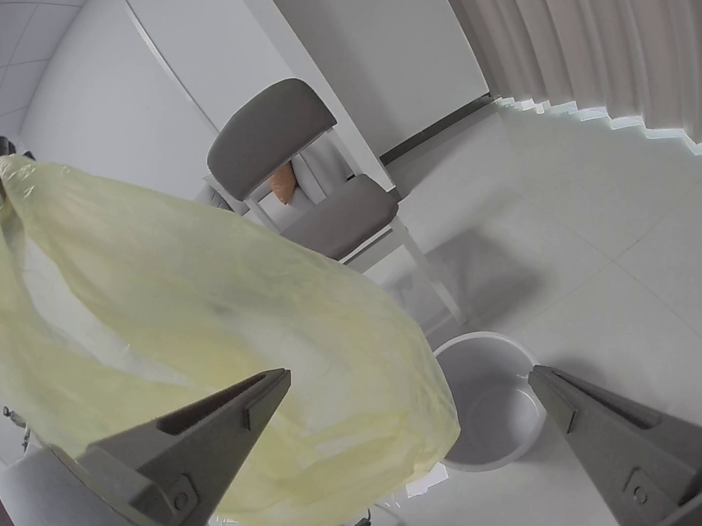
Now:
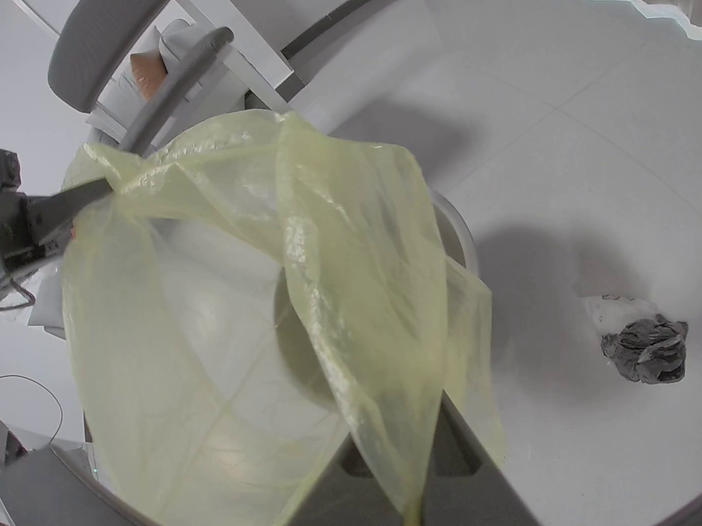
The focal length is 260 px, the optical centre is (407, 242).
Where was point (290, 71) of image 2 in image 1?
[392, 185]
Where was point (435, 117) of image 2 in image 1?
[517, 258]
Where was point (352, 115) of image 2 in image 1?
[447, 240]
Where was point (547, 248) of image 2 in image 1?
[593, 377]
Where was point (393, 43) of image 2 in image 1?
[481, 175]
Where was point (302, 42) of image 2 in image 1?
[398, 152]
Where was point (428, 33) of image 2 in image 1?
[511, 171]
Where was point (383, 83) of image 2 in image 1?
[473, 215]
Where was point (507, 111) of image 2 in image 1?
[574, 260]
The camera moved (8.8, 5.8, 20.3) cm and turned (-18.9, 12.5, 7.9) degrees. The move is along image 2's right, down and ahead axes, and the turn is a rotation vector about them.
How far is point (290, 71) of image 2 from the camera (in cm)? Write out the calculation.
Match in image 1: (392, 185)
Lens distortion: too large to triangulate
Estimated depth ≈ 101.9 cm
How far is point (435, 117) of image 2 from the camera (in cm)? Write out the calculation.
Match in image 1: (517, 258)
Lens distortion: too large to triangulate
Estimated depth ≈ 62.4 cm
